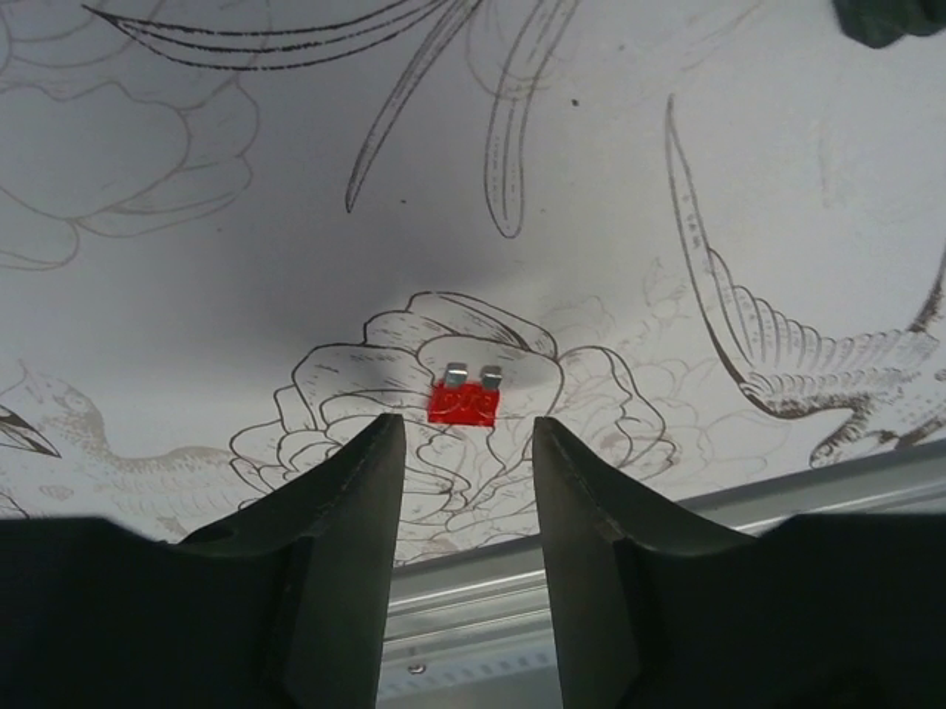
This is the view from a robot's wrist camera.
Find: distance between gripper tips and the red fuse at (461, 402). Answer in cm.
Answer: 1
